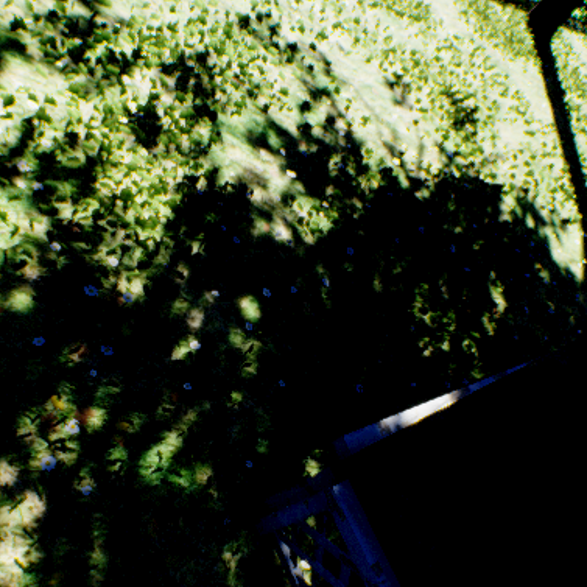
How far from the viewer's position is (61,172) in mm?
3885

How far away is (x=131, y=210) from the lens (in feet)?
13.5

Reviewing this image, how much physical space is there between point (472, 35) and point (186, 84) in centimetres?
812

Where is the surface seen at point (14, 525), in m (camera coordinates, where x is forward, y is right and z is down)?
(2.41, -1.52, 1.26)

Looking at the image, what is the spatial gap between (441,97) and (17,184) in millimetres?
6861

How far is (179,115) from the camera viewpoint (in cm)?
510

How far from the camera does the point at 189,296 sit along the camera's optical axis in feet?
12.9

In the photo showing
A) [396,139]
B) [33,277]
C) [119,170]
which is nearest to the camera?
[33,277]

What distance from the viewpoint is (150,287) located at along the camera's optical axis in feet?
12.4

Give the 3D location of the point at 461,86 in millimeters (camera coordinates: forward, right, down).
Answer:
(9541, 2790, -3406)

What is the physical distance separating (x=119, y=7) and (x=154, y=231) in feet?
9.97

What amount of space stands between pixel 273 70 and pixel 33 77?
3.00 metres

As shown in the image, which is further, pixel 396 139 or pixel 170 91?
pixel 396 139

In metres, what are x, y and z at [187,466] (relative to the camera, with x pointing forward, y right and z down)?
(3.11, -0.71, 1.15)

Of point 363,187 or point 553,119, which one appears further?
point 553,119

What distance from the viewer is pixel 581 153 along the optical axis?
35.5 feet

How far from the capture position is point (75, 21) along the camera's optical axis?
5145mm

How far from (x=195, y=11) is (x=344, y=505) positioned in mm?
6077

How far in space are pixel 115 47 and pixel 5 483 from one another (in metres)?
4.33

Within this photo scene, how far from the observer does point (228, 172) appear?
504 centimetres

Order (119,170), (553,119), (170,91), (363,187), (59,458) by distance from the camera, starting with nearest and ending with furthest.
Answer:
(59,458)
(119,170)
(170,91)
(363,187)
(553,119)

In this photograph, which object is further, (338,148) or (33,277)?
(338,148)

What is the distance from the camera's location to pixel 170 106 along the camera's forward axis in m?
5.10
